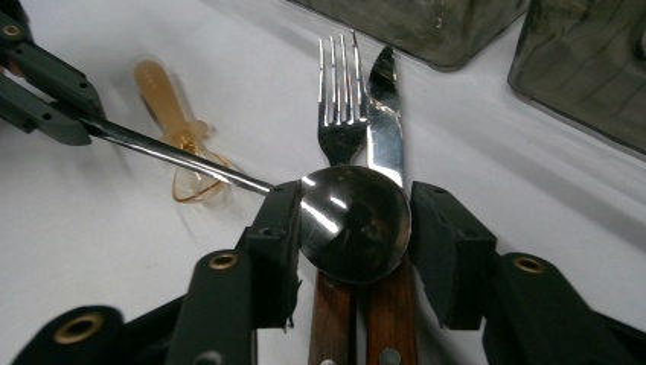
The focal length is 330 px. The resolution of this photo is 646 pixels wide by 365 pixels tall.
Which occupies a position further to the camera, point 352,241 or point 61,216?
point 61,216

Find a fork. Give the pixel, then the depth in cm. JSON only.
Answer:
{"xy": [340, 98], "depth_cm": 16.2}

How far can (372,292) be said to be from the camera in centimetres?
10.2

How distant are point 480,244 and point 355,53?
139 millimetres

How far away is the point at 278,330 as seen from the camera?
0.367ft

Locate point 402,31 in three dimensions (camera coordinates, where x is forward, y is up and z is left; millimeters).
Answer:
(158, 73, -38)

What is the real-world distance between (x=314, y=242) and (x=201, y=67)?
0.552 feet

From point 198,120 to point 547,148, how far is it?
15.5cm

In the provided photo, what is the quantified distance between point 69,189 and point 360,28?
18.3 cm

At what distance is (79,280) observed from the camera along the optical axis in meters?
0.145

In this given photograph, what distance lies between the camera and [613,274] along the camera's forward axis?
97 millimetres

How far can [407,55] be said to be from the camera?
16.7 cm

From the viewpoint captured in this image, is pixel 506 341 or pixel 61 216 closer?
pixel 506 341

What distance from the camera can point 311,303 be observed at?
11.4 centimetres

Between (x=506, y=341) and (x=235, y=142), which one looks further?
(x=235, y=142)

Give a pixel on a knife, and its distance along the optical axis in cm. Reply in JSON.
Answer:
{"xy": [384, 114], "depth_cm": 14.5}

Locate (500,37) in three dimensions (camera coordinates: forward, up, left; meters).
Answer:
(0.158, 0.070, -0.085)

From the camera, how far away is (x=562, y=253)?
0.103 meters

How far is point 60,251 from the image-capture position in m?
0.157
